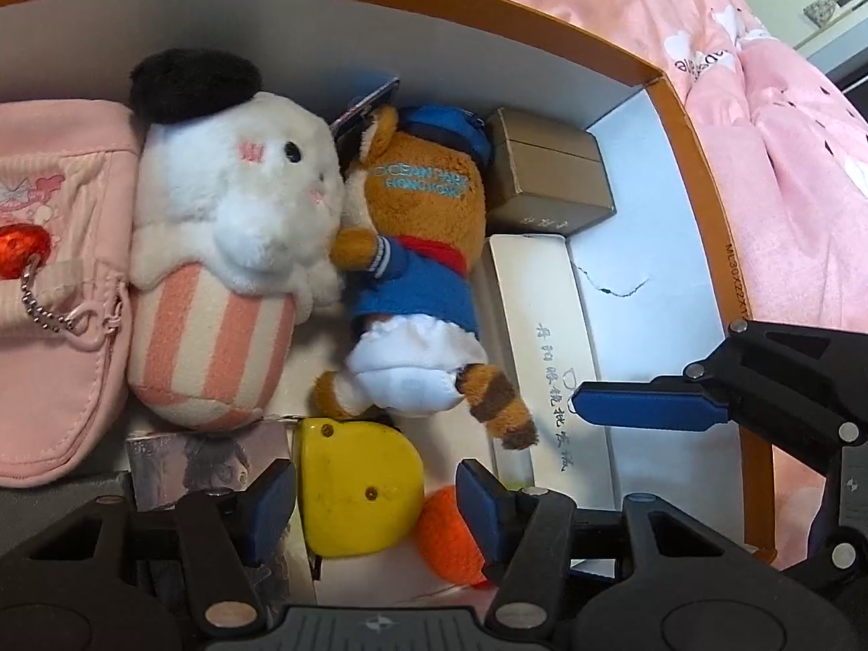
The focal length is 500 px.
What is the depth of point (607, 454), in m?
0.217
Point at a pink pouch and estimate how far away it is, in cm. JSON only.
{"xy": [12, 282], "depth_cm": 10.8}
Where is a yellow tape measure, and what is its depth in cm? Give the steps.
Pixel: (356, 484)
Edge pixels: (357, 420), (362, 557)
Size in the image = sqrt((362 - 357)^2 + (557 - 420)^2) = 137 px
Real size: about 5.2 cm
Distance from the camera = focal length * real size / size in the image = 500 * 5.2 / 137 = 19.0 cm
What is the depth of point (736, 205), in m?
0.215
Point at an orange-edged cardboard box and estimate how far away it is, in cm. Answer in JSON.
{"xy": [687, 130], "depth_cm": 16.4}
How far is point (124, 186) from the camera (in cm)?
12.7
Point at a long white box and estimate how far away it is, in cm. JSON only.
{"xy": [548, 348], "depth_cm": 21.5}
